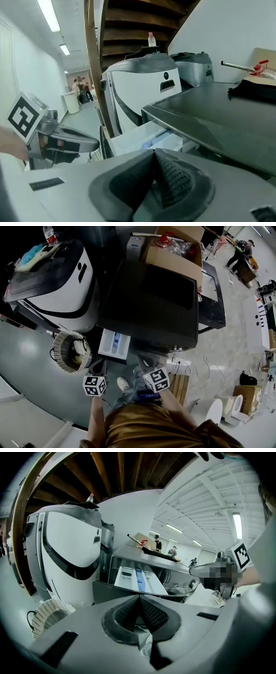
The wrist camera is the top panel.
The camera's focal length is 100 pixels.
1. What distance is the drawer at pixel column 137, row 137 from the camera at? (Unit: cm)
It's 31.1 centimetres away.
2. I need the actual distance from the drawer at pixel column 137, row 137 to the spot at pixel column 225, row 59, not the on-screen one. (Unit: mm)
Estimated: 1518 millimetres.
